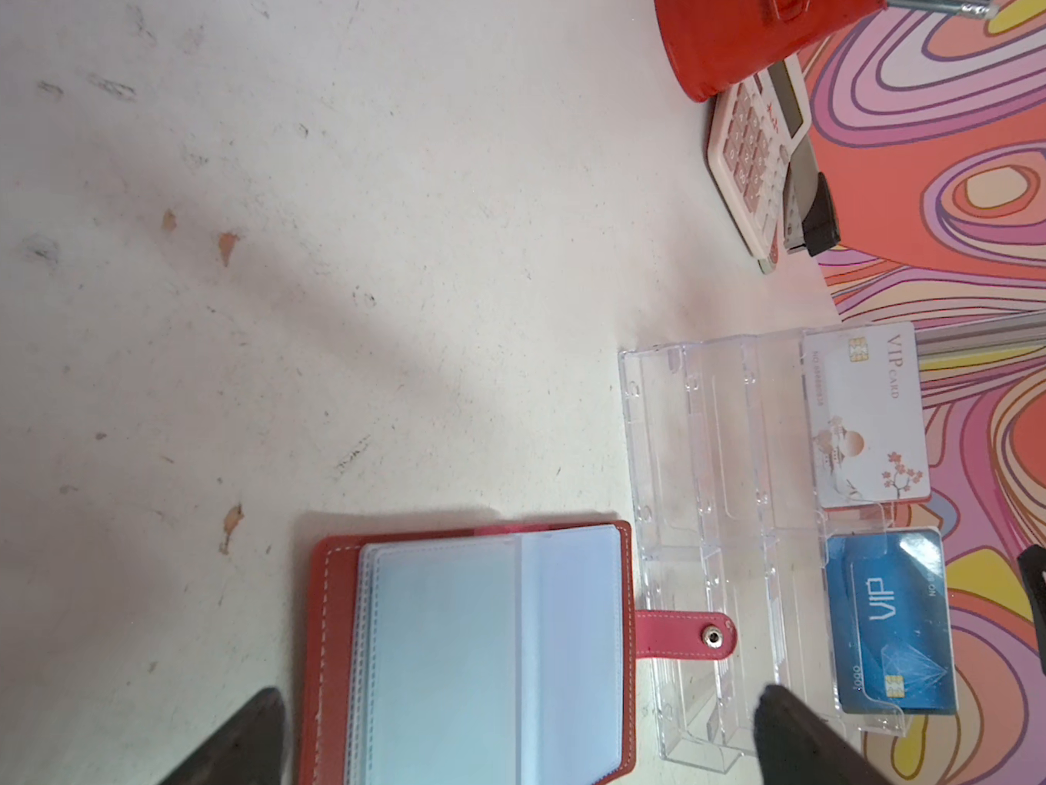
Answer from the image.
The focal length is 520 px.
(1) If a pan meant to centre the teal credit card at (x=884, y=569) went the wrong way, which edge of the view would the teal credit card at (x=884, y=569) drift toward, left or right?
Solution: Right.
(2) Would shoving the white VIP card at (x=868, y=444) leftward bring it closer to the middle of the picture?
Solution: Yes.
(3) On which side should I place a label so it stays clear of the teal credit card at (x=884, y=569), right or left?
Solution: Left.
